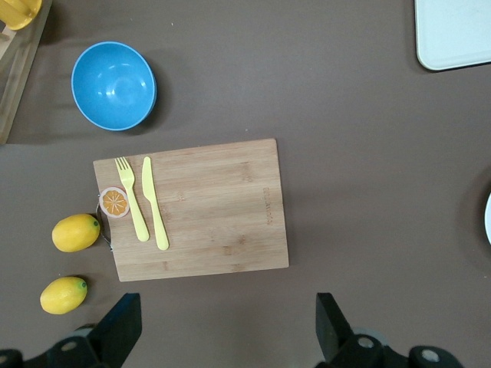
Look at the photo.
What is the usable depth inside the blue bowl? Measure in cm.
4.3
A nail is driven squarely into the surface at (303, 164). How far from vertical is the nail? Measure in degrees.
0
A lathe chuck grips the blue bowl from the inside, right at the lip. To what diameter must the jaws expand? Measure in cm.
12.5
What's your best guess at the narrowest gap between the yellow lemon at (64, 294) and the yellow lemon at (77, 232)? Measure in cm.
6.7
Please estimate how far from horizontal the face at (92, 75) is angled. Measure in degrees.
49
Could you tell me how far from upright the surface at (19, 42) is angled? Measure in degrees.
7
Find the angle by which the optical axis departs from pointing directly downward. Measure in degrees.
11
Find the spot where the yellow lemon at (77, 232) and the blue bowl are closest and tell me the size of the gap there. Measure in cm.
16.1
